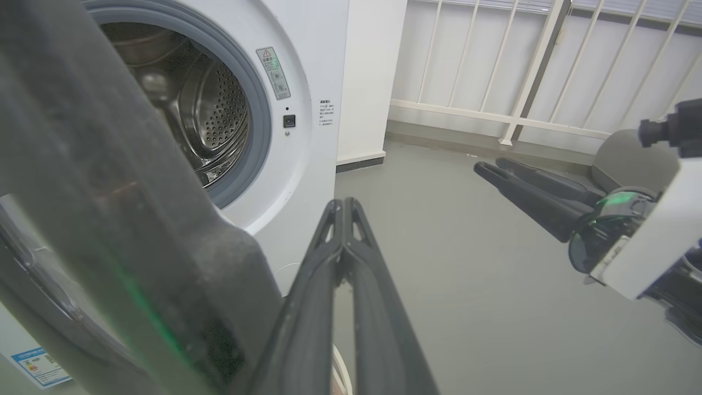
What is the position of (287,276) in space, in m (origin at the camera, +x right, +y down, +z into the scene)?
(-0.149, 0.206, 0.648)

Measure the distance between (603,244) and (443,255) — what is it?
733 millimetres

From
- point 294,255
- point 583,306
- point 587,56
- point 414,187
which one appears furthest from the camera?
point 587,56

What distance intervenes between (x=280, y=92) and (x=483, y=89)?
192.1cm

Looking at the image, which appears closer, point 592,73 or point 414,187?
point 414,187

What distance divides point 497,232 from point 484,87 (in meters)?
1.326

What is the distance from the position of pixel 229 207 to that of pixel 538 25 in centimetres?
212.7

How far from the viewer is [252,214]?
53.4cm

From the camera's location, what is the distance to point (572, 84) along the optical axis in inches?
69.67

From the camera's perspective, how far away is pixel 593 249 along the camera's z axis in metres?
0.217

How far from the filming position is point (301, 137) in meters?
0.508

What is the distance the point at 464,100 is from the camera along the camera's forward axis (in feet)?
6.559

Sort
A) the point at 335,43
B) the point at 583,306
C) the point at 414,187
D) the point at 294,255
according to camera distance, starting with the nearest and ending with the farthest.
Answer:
the point at 335,43
the point at 294,255
the point at 583,306
the point at 414,187

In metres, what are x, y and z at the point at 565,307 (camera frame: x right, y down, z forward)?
(0.634, 0.344, 0.768)

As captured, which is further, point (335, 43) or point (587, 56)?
point (587, 56)

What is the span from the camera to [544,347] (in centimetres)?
65.8

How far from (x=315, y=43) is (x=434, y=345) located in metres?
0.695

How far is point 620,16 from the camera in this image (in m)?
1.507

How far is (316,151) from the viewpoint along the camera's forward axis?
52.4cm

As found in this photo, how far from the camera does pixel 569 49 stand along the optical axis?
1675 millimetres

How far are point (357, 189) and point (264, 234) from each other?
2.284ft

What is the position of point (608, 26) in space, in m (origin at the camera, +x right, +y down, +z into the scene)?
(1.589, -1.013, 1.551)

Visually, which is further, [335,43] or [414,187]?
[414,187]
